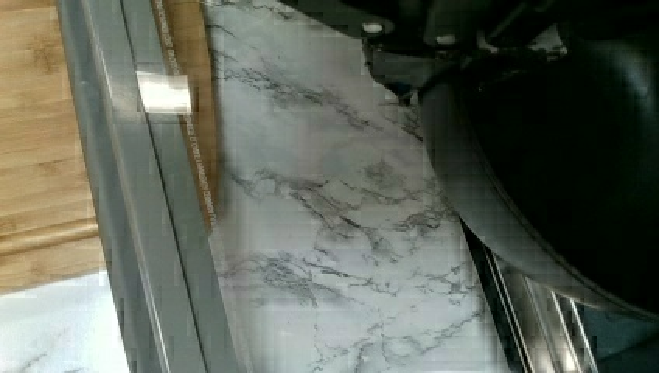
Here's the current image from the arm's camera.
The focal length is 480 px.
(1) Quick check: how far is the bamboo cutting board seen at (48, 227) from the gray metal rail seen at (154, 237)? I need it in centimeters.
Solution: 8.6 centimeters.
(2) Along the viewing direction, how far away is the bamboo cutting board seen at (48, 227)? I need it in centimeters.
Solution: 22.0 centimeters.
